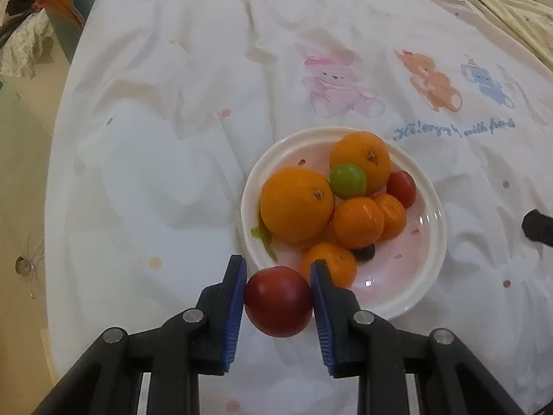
Which is smaller in real life, the green fruit at x=346, y=179 or the medium orange at x=359, y=220?
The green fruit.
Could you work out how the green fruit at x=346, y=179 must move to reach the medium orange at x=359, y=220, in terms of the camera's left/right, up/down and forward/back?
0.6 cm right / 3.2 cm down / 1.5 cm back.
